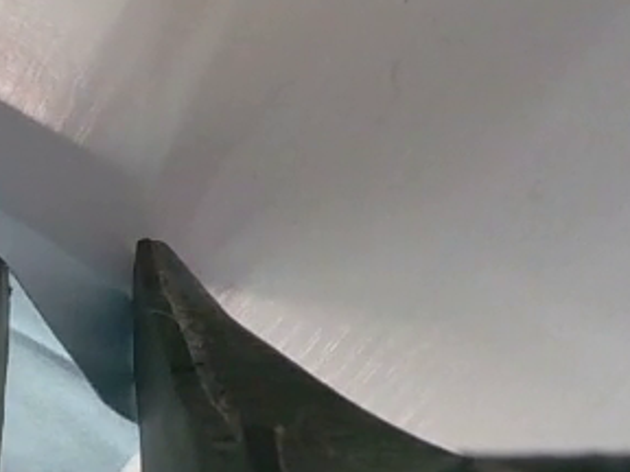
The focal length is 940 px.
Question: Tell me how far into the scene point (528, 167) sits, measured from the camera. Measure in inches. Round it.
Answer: 6 inches

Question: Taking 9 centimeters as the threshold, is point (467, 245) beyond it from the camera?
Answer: Yep

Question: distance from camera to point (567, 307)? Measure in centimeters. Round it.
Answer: 16 centimeters

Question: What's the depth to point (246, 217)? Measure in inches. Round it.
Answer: 6 inches

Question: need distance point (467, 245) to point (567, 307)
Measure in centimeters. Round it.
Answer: 2 centimeters

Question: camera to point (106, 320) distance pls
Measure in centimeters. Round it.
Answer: 16 centimeters

